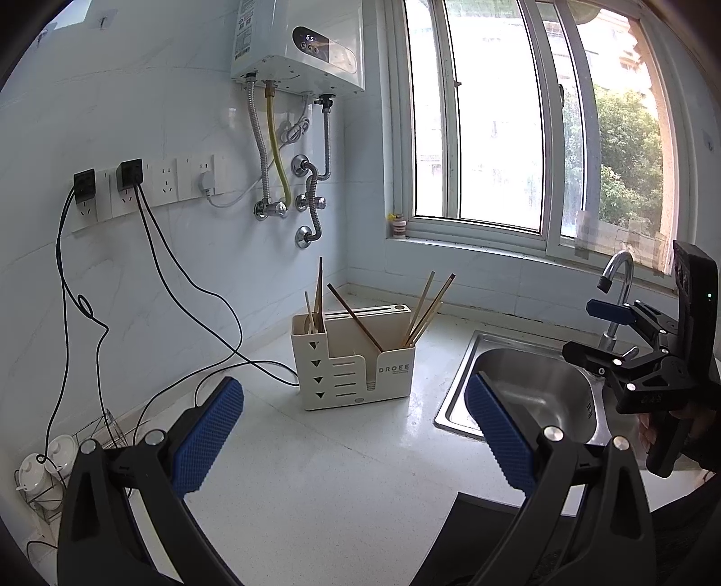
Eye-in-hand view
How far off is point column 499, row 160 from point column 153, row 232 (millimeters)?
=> 931 mm or so.
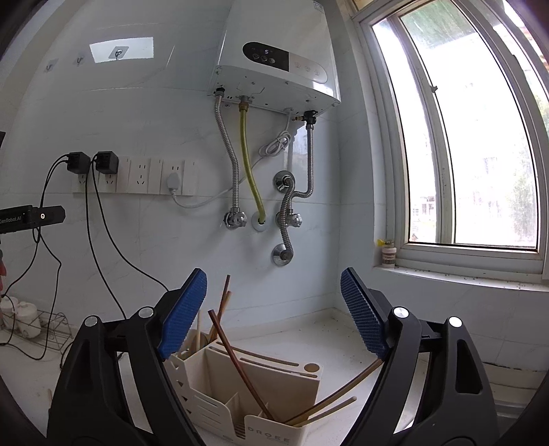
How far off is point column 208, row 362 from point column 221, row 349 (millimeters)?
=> 32 mm or so.
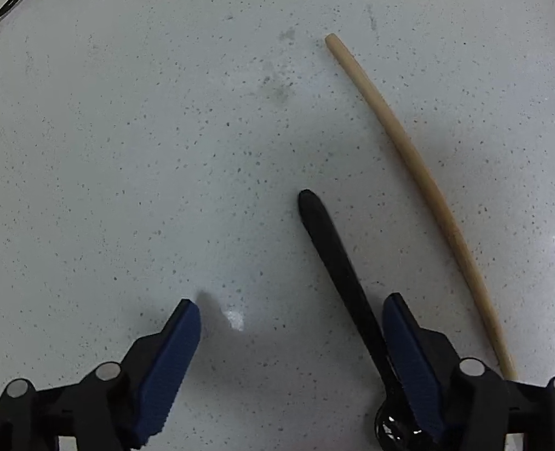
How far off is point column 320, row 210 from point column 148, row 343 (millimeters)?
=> 81 mm or so.
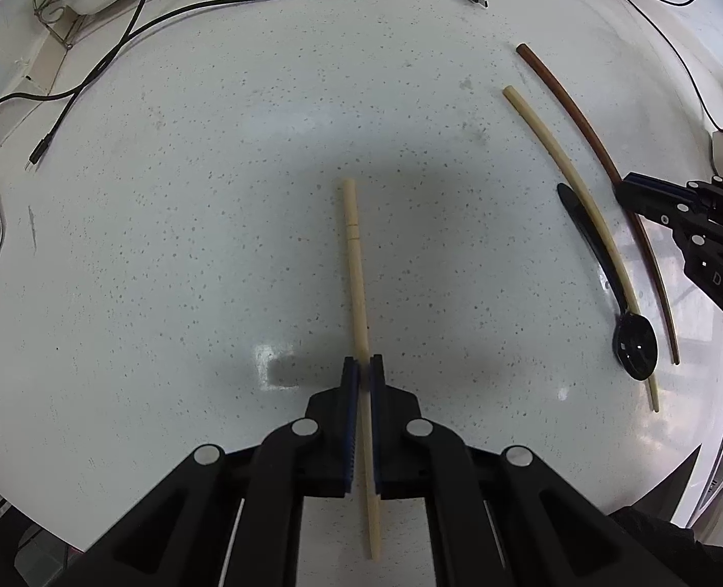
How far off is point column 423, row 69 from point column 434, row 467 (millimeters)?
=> 177 mm or so.
